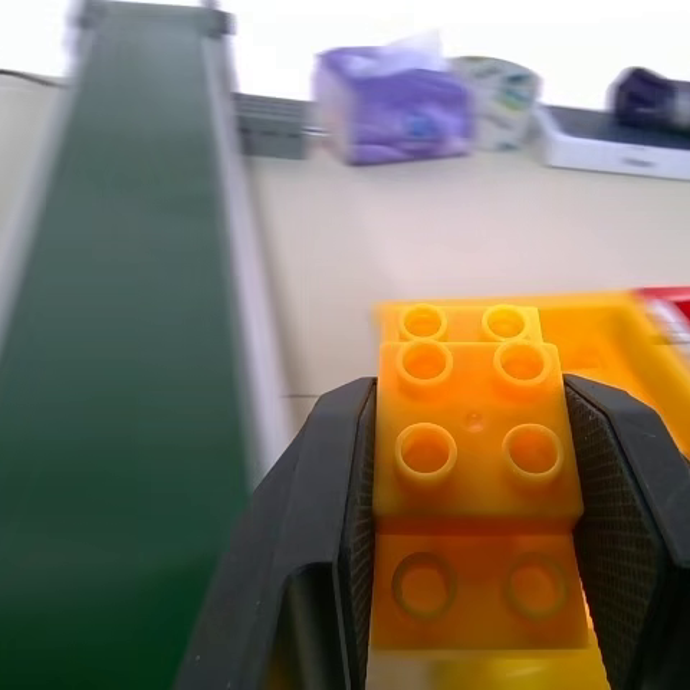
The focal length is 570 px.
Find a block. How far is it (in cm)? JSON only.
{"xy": [447, 590], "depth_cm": 8.2}
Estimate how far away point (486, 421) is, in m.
0.089
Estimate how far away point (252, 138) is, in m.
0.454
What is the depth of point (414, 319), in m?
0.112
